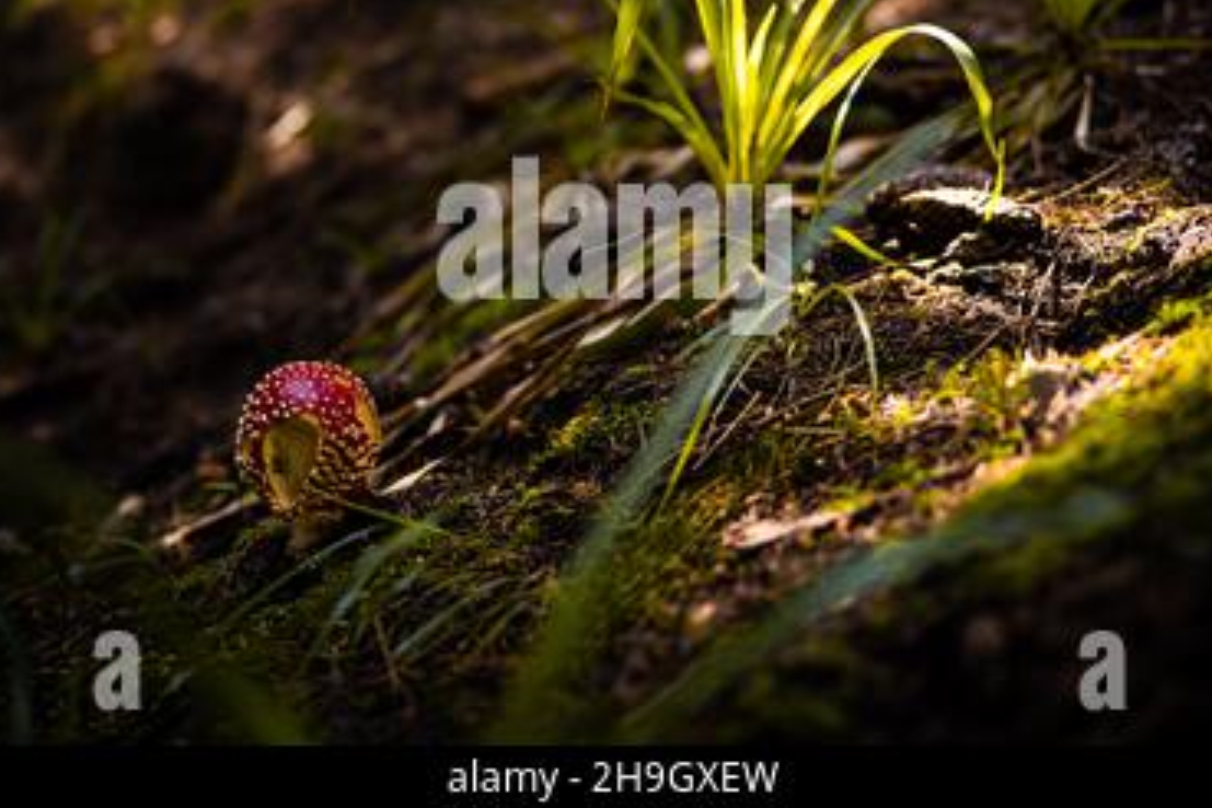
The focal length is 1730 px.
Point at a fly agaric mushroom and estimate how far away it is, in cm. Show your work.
Position in the image: (307, 438)
Edges: (287, 514), (330, 362)
Span in pixels = sqrt((330 - 287)^2 + (514 - 362)^2) = 158 px
True span ≈ 6.5 cm
Depth = focal length * true span / span in pixels = 1730 * 6.5 / 158 = 71.2 cm
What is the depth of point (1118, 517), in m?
0.549
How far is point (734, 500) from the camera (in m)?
0.651
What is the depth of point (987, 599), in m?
0.548
